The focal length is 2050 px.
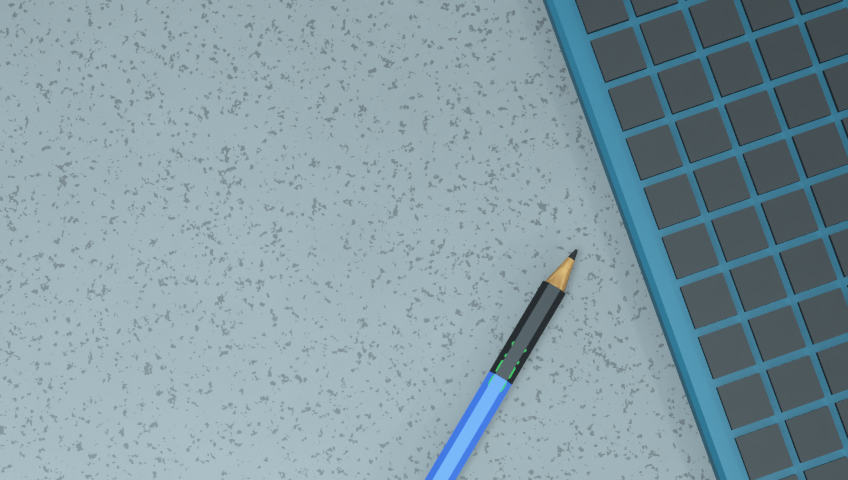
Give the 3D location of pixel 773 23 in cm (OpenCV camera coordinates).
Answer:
(12.7, -7.9, 74.3)

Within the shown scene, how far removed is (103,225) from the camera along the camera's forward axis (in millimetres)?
752

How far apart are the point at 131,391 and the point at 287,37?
0.468 feet

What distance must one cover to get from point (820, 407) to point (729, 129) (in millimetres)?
105

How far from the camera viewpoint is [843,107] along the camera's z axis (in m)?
0.74

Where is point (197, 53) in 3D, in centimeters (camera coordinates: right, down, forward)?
(-8.4, -6.9, 76.0)

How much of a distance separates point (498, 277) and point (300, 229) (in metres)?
0.07

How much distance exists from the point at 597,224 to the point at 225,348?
0.14m

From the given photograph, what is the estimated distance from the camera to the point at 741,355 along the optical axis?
72.9 cm

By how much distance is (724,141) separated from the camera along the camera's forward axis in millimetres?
738

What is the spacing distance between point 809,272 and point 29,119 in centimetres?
29.0

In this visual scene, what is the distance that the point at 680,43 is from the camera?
74.3cm

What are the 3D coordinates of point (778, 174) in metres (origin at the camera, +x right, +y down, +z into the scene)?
(0.128, -0.024, 0.737)

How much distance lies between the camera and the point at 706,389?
731 millimetres

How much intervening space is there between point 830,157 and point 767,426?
0.10 meters

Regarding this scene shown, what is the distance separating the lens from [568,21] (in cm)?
74.7

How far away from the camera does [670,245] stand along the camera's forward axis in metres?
0.73

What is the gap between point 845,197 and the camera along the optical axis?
2.414 feet
